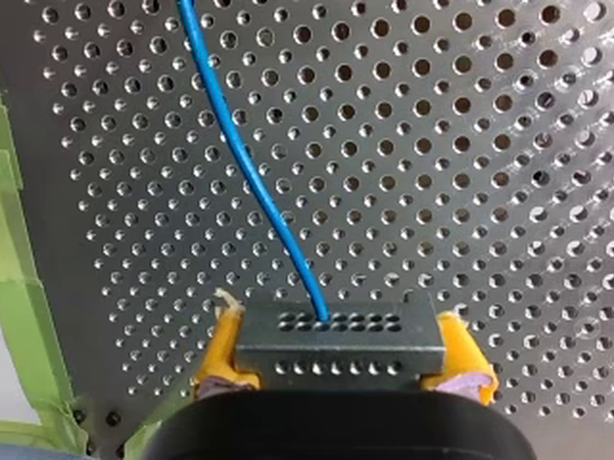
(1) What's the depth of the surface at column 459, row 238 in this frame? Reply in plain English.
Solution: Maybe 13 in.
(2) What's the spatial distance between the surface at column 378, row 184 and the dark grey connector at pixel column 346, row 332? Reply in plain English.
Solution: About 8 in.
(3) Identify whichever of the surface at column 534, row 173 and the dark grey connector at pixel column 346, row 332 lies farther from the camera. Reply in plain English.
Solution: I'd go with the surface at column 534, row 173.
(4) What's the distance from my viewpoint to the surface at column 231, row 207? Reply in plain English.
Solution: 14 in.
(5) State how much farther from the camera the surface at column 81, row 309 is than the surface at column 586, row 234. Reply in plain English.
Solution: By about 4 in.
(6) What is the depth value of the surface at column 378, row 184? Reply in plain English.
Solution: Maybe 13 in.
